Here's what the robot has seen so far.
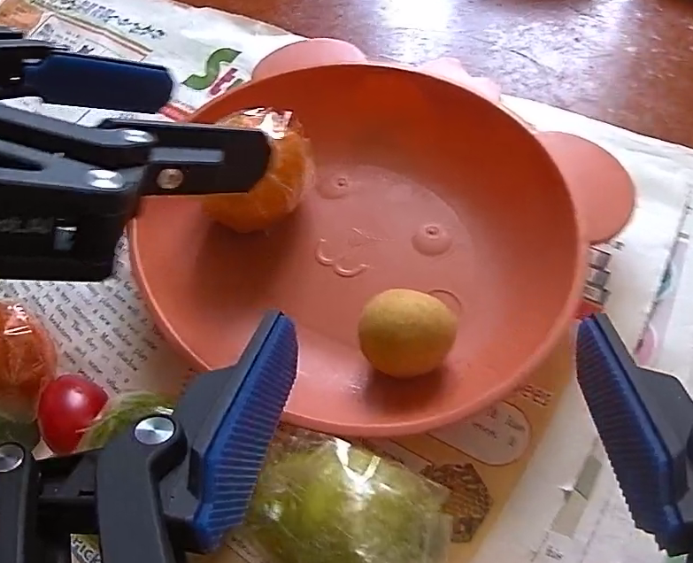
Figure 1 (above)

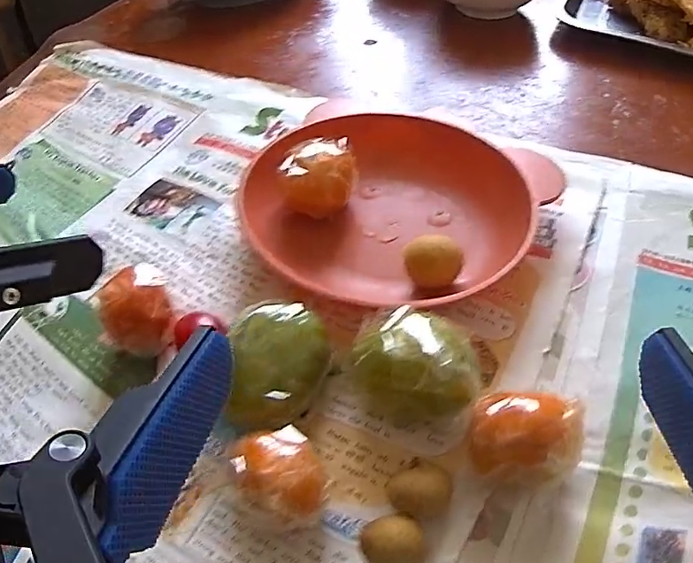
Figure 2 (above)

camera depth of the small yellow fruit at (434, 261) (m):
0.240
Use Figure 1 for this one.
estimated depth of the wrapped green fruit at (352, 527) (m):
0.110
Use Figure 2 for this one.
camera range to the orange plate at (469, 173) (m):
0.290
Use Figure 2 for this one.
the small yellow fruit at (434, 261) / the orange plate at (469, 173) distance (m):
0.077
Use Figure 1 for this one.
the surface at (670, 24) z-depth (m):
0.231
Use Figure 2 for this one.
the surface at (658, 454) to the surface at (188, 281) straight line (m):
0.240
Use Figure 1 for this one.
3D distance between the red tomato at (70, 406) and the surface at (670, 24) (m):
0.326
